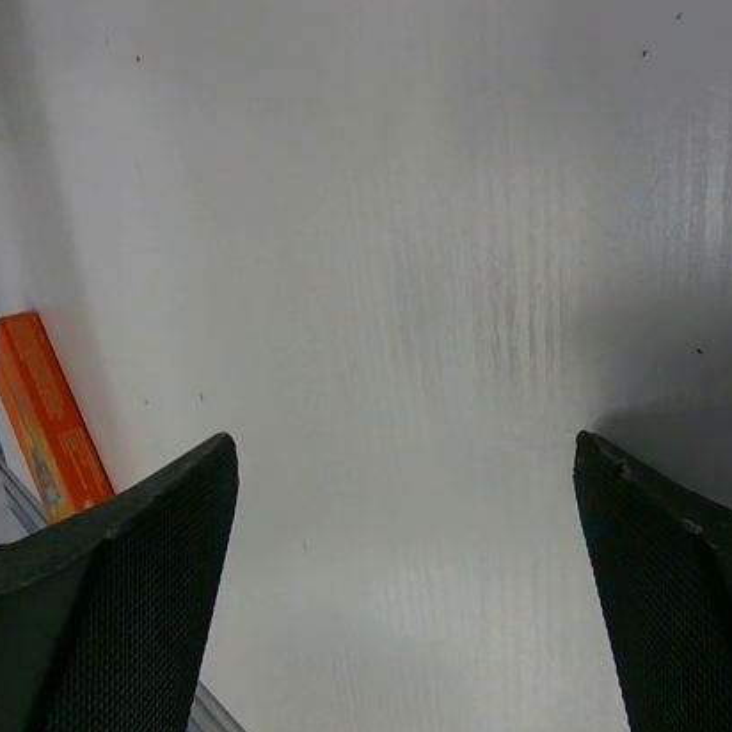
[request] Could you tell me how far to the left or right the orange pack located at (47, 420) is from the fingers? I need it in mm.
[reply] left 237 mm
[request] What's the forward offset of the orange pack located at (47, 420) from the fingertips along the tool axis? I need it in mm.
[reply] 183 mm
